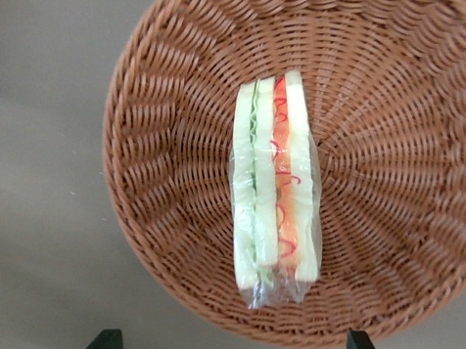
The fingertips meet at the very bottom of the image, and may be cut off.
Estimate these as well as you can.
[request] Which is nearer to the fingers' tips: the basket at [420, 170] or the sandwich at [277, 185]?
[reply] That's the sandwich.
